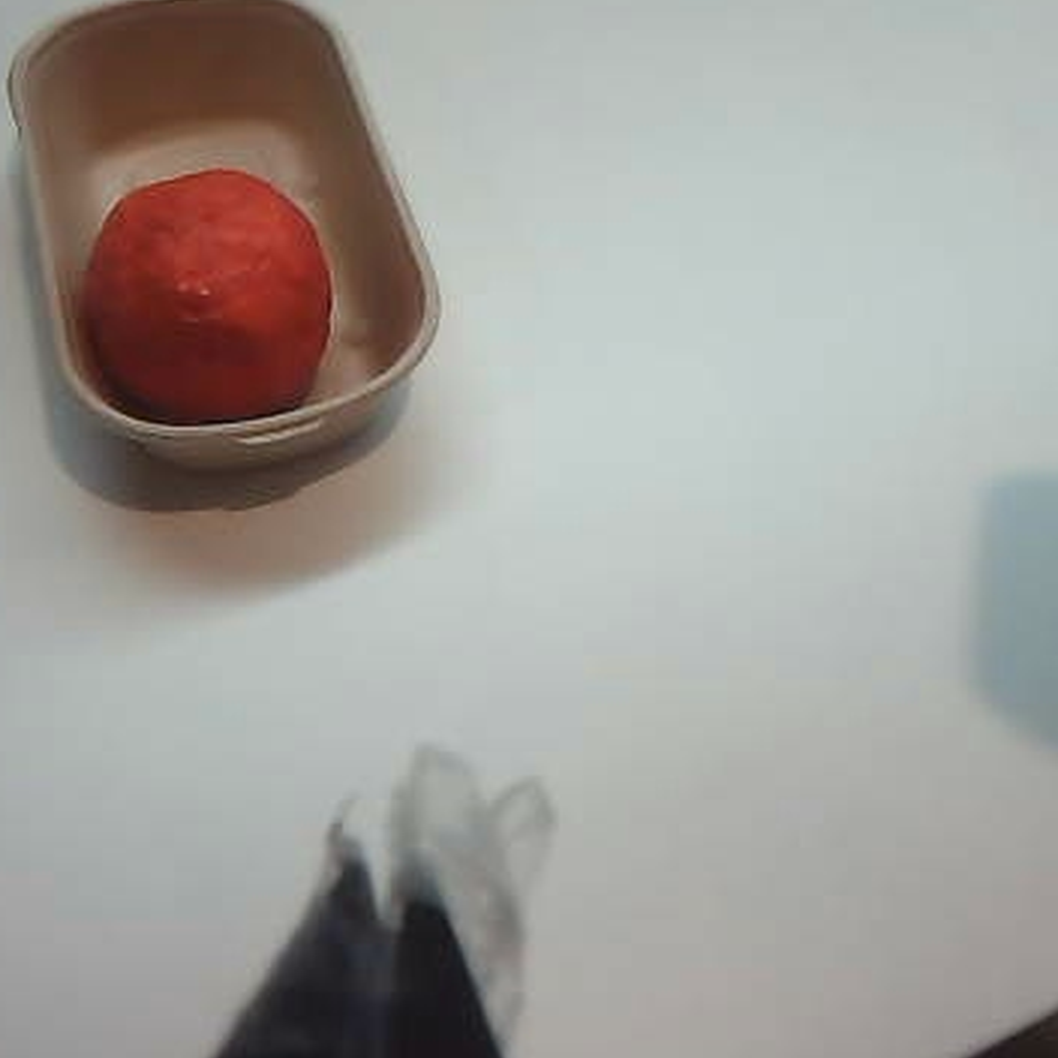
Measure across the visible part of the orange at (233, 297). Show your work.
True size ≈ 7.4 cm
Edge pixels: (79, 297), (332, 297)
Apparent size = 332 - 79 = 253 px
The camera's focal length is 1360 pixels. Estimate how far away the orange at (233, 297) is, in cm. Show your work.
Depth = focal length * true size / apparent size = 1360 * 7.4 / 253 = 39.8 cm
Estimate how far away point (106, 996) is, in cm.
34.5
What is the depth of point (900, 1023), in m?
0.354
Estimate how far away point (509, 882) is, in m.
0.368
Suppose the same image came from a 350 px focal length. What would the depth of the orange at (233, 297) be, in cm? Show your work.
Depth = focal length * true size / apparent size = 350 * 7.4 / 253 = 10.2 cm
